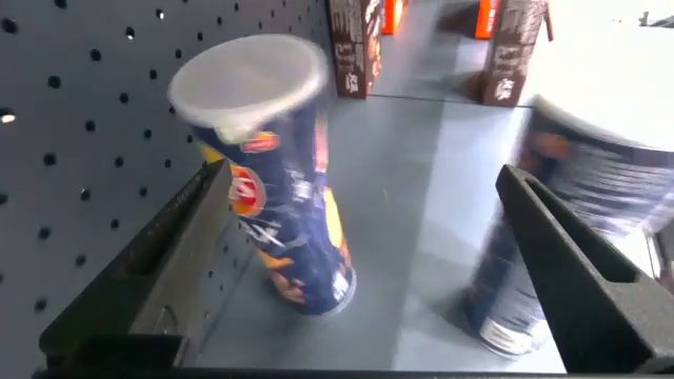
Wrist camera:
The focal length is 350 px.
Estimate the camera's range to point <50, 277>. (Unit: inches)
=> 6.3 in
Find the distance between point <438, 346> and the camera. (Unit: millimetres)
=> 259 mm
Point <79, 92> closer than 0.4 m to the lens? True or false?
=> true
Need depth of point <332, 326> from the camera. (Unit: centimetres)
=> 27.6 cm
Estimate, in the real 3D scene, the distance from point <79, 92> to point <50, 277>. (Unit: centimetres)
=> 8.8 cm
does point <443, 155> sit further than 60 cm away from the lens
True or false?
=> false
